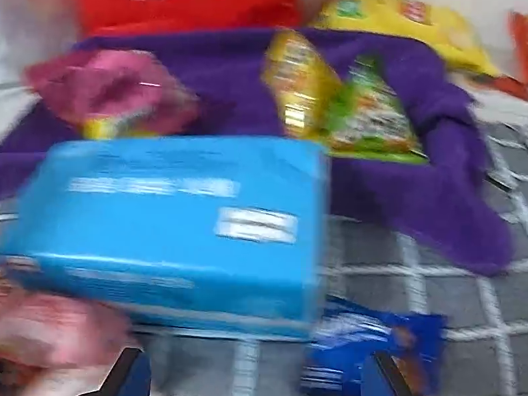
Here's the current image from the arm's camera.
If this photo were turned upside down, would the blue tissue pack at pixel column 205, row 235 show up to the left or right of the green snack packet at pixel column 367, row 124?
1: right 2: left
1
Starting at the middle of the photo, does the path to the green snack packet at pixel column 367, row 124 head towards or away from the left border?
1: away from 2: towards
1
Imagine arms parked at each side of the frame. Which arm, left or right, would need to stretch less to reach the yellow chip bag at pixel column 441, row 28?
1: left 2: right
2
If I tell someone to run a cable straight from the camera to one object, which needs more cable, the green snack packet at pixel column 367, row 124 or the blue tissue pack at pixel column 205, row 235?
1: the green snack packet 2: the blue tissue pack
1
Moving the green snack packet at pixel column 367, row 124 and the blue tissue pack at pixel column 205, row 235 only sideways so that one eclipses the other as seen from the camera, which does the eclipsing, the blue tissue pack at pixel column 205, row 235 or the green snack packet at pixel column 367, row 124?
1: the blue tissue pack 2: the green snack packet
1
